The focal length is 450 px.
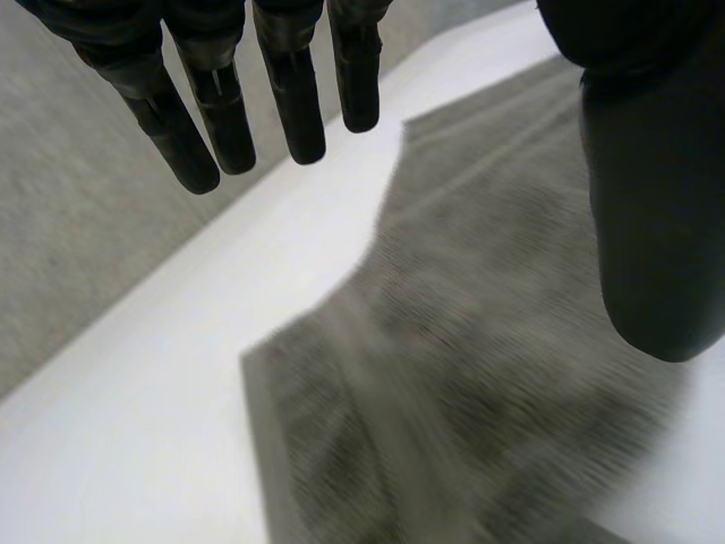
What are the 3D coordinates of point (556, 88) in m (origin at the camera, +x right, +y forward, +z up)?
(0.200, 0.457, 0.194)

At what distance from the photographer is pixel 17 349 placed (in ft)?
1.978

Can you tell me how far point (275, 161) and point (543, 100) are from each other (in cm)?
48.4

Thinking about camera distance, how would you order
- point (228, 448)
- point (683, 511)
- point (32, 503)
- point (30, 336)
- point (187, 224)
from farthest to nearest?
point (187, 224) → point (30, 336) → point (32, 503) → point (228, 448) → point (683, 511)

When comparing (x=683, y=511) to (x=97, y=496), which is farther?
(x=97, y=496)

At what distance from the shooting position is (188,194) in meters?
0.713

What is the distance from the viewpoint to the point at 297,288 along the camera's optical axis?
1.341ft

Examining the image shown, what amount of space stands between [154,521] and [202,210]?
542 millimetres

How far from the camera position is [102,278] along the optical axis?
0.654m

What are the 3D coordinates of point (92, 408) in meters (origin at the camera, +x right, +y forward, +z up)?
(-0.269, 0.438, -0.132)

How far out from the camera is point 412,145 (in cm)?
53.8

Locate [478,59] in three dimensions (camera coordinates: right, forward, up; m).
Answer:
(0.173, 0.666, 0.326)

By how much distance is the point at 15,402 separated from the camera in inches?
22.32

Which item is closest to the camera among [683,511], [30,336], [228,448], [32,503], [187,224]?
[683,511]

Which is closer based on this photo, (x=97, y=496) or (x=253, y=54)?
(x=97, y=496)

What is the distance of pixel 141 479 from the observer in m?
0.314

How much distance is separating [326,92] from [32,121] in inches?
18.64

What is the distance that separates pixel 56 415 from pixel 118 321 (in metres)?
0.153

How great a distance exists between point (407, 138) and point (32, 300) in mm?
553

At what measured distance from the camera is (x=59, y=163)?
602 millimetres

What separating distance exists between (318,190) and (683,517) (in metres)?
0.499

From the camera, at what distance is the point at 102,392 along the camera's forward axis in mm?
452

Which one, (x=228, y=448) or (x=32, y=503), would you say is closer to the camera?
(x=228, y=448)
